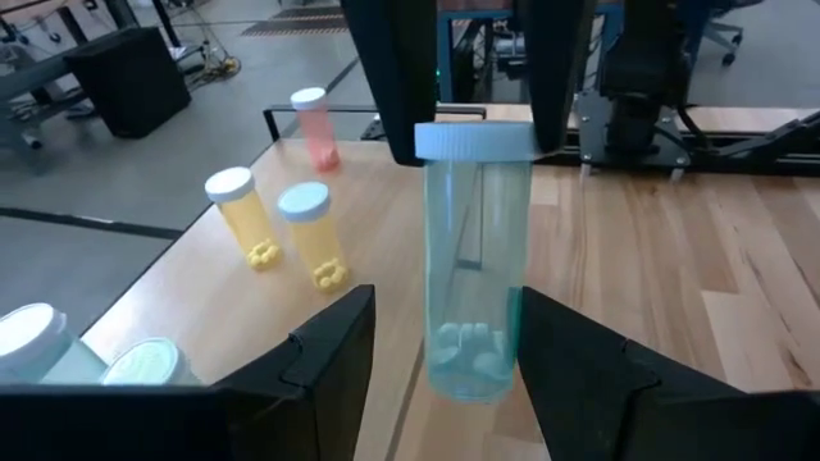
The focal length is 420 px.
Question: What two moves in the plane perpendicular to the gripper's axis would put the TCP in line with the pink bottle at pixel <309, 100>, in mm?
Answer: left: 89 mm, up: 43 mm

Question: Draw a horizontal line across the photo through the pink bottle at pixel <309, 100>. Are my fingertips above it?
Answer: no

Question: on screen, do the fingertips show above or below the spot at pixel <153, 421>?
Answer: above

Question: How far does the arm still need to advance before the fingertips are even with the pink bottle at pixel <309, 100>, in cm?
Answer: approximately 23.1 cm

